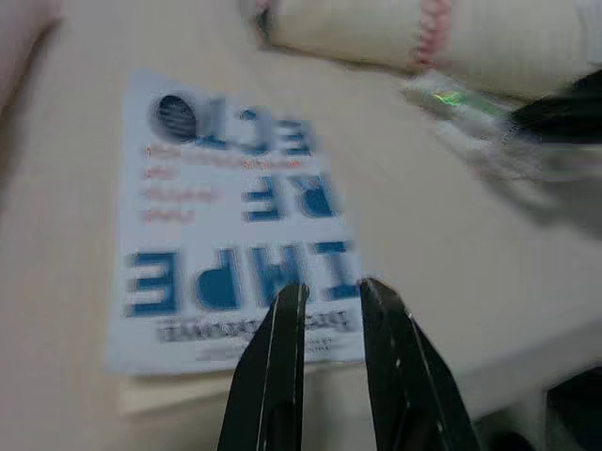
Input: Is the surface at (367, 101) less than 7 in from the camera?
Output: No
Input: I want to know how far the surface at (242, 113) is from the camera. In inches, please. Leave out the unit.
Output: 11.6
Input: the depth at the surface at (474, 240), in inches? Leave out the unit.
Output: 10.5
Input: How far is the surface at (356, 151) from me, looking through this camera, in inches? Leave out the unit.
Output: 12.6
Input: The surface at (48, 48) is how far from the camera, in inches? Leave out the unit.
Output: 16.6
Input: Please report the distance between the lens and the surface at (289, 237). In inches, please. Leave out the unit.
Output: 9.6
